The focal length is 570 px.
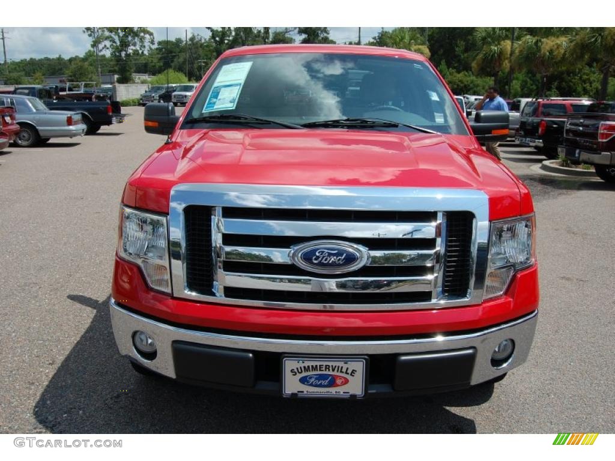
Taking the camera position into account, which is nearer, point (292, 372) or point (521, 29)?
point (292, 372)

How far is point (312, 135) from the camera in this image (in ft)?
10.2

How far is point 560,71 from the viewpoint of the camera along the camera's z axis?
32.6 metres

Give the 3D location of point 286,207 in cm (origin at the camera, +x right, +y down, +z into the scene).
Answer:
(-8, -9, 227)

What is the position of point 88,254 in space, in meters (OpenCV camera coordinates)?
(-2.24, 0.24, 5.80)

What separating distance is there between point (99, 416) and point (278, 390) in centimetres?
113

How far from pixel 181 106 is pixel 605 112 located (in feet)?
111

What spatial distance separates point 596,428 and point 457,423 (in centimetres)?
71

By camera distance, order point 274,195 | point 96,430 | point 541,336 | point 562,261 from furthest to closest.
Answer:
point 562,261
point 541,336
point 96,430
point 274,195

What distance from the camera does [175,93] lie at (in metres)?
41.9

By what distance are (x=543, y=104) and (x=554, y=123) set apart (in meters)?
2.49

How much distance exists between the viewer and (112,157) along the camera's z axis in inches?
559

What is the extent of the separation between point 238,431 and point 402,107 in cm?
224

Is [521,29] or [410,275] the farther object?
[521,29]

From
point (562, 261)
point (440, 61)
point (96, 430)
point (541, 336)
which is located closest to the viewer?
point (96, 430)

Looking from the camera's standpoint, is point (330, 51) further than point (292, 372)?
Yes

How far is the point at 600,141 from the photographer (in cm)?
1030

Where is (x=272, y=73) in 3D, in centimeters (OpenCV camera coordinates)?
(-24, -107, 388)

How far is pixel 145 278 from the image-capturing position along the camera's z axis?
251 cm

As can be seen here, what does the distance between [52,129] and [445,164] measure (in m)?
16.2

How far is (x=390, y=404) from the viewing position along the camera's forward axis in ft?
10.3

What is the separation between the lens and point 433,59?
76.1 meters

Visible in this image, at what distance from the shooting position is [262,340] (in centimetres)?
233
